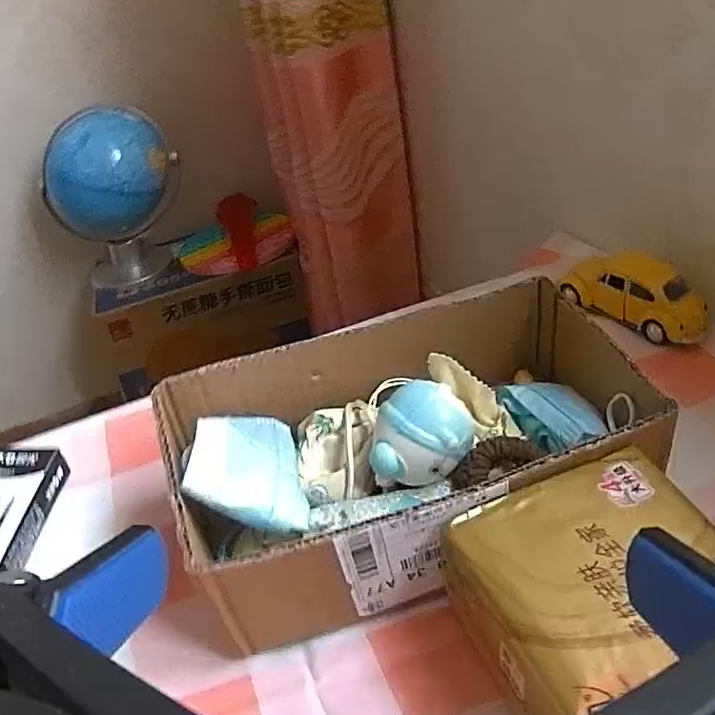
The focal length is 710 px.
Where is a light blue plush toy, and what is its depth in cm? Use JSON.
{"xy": [422, 432], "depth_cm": 32.1}
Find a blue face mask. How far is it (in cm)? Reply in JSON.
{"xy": [549, 415], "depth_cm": 35.4}
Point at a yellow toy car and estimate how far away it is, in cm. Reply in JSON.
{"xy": [629, 286], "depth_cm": 46.2}
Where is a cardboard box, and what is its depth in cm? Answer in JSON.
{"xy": [296, 591], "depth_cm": 27.8}
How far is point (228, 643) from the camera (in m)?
0.307
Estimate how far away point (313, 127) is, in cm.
82.4
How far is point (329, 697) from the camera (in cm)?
27.9
